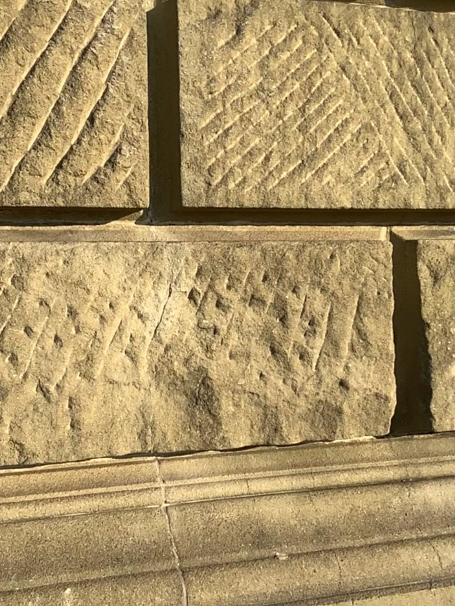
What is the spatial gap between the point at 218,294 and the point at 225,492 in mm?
436

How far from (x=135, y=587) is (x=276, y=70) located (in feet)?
3.55

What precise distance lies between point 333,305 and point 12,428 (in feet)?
2.39

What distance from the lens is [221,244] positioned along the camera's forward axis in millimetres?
1611

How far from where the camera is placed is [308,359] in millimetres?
1679

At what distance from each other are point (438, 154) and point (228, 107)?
512 millimetres

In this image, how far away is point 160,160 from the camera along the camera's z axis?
5.07 ft

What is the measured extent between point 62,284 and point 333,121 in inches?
26.8

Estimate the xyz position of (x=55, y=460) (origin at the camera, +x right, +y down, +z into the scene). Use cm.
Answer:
(-34, 32, 152)

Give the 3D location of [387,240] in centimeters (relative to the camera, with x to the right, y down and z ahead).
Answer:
(37, -15, 182)

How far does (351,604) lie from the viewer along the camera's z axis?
161 cm

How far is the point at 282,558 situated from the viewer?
1588mm

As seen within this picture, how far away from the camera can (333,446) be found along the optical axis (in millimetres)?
1797

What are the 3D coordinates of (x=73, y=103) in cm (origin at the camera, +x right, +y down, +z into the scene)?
(-30, -39, 148)

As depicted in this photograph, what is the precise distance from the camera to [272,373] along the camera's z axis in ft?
5.42

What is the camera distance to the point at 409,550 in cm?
168

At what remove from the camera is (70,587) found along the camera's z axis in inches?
56.4

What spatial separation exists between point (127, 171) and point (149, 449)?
58cm
